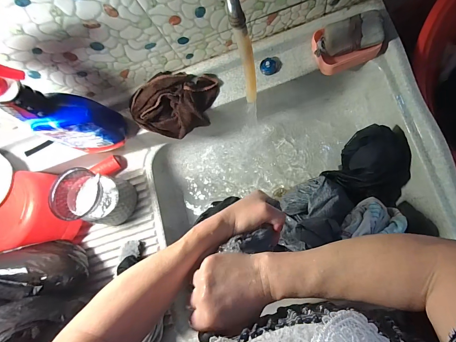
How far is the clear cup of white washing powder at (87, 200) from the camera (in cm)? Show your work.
Endpoints: (49, 192), (137, 203)
Physical size ≈ 18.7 cm
Size in the image = sqrt((137 - 49)^2 + (203 - 192)^2) = 89 px
Focal length ≈ 260 px
Depth = focal length * physical size / size in the image = 260 * 18.7 / 89 = 54.6 cm
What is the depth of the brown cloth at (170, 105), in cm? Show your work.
Endpoints: (129, 101), (214, 101)
Physical size ≈ 18.1 cm
Size in the image = 214 - 129 = 85 px
Depth = focal length * physical size / size in the image = 260 * 18.1 / 85 = 55.4 cm
